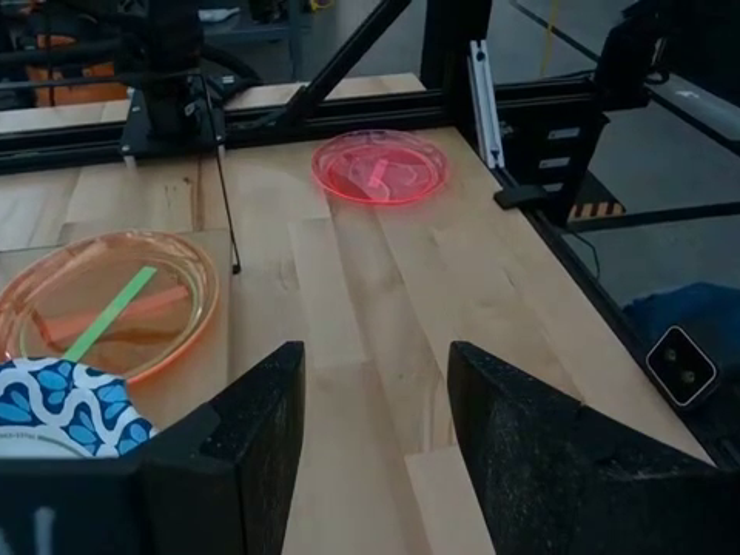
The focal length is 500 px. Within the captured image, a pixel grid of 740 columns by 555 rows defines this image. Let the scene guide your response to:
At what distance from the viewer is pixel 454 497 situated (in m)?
0.312

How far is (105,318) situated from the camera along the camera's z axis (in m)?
0.342

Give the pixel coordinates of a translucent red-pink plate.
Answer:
(380, 164)

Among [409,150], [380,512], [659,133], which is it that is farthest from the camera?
[659,133]

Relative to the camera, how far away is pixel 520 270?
467 millimetres

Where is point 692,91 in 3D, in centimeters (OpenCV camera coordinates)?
(167.1, -96.3, 267.9)

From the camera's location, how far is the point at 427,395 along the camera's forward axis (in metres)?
0.365

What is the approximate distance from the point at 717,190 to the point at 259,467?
243.9 centimetres

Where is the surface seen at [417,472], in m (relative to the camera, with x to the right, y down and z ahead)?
(0.030, 0.126, 0.322)

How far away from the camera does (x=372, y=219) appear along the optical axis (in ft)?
1.702

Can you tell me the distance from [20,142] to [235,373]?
0.474 meters

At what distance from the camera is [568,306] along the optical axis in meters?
0.435

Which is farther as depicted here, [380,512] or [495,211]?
[495,211]

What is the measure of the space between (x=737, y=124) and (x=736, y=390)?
8.722 feet

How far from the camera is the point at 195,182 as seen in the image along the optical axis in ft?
1.854

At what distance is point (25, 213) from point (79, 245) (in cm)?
21.1

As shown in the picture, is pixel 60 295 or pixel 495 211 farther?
pixel 495 211

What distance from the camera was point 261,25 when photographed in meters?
2.818
